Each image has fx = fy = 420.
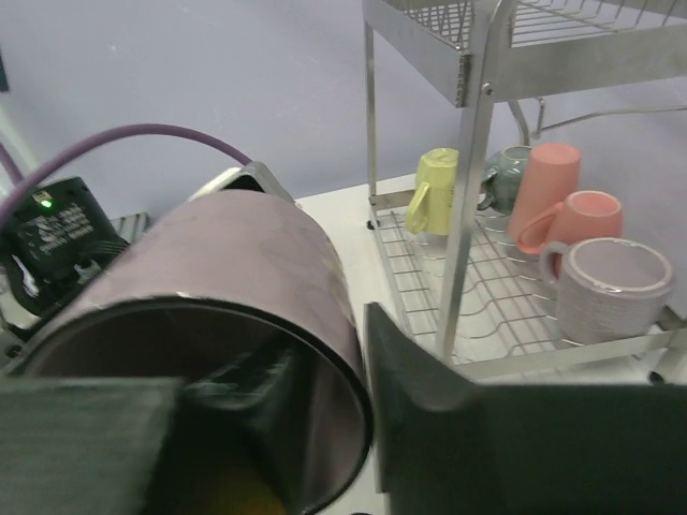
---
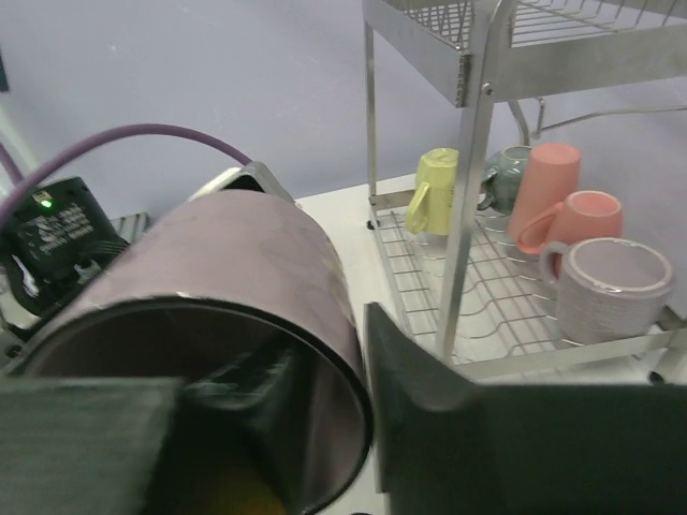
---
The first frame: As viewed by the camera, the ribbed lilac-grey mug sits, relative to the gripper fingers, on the right.
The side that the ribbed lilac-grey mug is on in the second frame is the right.
